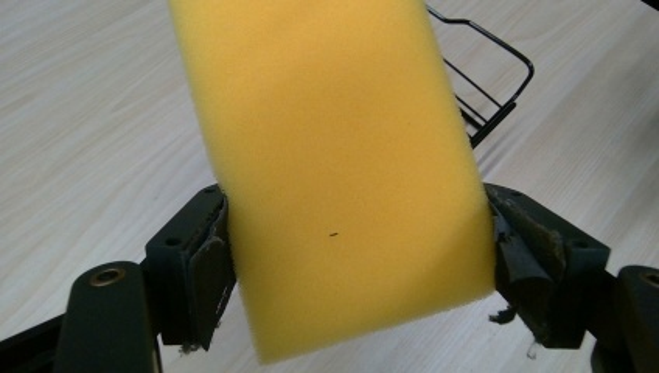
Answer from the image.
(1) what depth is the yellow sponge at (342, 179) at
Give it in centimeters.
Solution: 8.8
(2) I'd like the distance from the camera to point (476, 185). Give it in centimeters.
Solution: 9.1
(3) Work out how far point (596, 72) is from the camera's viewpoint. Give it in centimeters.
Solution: 29.1
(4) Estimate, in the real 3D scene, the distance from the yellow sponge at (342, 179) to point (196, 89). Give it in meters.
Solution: 0.048
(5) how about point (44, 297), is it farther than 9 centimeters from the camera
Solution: yes
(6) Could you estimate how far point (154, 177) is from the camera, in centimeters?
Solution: 24.4
